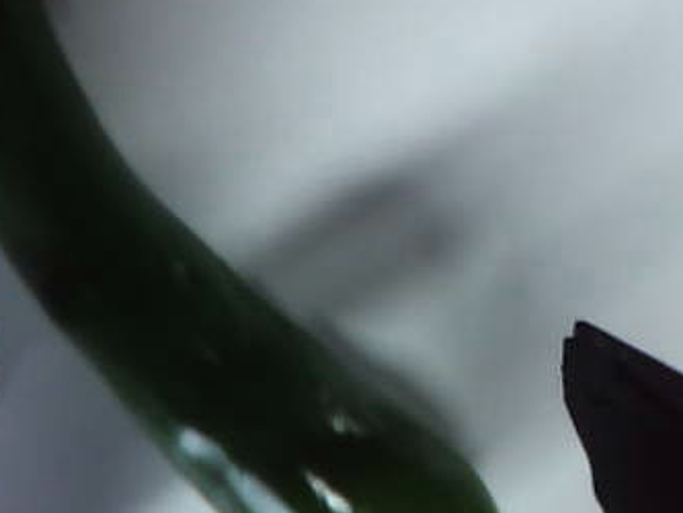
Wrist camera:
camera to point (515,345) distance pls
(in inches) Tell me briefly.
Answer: Approximately 7.1 in.
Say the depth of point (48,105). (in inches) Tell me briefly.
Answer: Roughly 5.3 in.
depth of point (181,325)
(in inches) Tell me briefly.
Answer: Estimated at 5.1 in.
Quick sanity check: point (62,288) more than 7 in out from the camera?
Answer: no
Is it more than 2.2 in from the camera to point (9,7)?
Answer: yes
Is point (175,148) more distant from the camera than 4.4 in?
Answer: yes
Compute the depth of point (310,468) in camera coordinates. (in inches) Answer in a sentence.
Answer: Point (310,468) sits about 5.2 in away.
